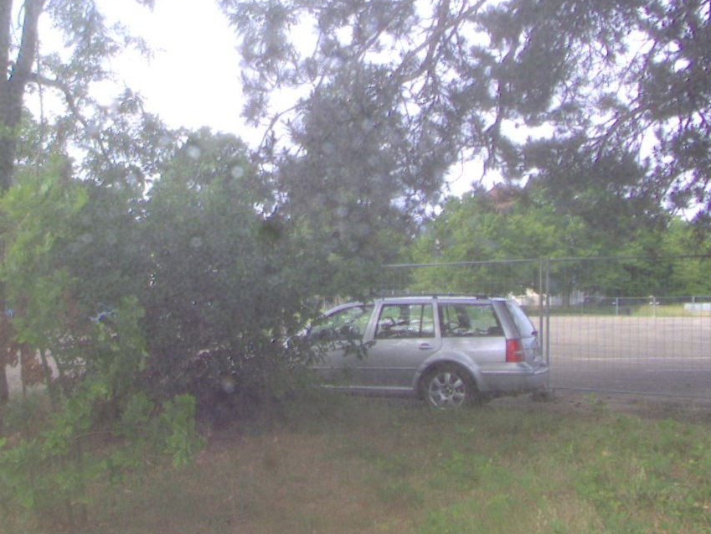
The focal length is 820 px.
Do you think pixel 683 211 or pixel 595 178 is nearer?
pixel 683 211

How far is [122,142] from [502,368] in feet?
16.9

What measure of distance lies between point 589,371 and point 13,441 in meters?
13.5

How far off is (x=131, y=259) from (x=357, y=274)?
189 centimetres

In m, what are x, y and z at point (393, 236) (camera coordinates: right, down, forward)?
(0.32, -0.26, 7.70)

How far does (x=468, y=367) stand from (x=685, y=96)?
16.0ft

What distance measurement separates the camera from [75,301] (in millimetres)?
4136

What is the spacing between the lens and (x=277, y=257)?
8797 mm

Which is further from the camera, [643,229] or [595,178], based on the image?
[595,178]

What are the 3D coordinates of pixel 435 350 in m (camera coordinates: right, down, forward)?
(0.95, 0.99, 10.43)

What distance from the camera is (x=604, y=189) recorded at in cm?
1161

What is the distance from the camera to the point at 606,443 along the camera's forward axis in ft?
22.6

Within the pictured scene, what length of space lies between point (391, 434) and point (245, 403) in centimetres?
149

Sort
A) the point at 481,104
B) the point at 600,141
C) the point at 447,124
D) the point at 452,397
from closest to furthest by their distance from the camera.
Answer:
the point at 481,104, the point at 447,124, the point at 452,397, the point at 600,141

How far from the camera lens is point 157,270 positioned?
6.86 m

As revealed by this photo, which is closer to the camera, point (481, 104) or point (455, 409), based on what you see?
point (481, 104)

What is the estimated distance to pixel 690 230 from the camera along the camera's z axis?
448 inches

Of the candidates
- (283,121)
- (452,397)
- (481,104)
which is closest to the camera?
(283,121)

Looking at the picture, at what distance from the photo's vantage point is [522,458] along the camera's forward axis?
24.0ft

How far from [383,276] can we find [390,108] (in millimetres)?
1529

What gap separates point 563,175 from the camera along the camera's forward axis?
1272 centimetres

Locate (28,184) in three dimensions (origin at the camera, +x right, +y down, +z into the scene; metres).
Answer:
(-1.37, -0.34, 3.28)

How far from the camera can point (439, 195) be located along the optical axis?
9.74 meters
